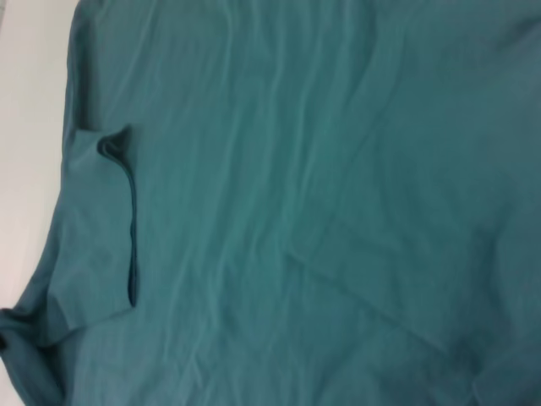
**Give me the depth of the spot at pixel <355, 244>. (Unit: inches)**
9.9 in.

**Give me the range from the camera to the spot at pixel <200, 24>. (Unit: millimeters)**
407 mm.

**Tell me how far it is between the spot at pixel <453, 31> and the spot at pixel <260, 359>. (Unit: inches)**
7.5 in.

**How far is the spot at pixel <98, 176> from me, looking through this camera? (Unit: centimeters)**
45.6 cm.

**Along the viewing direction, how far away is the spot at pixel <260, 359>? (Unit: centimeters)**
28.1 cm.

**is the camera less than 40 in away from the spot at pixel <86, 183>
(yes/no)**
Yes.

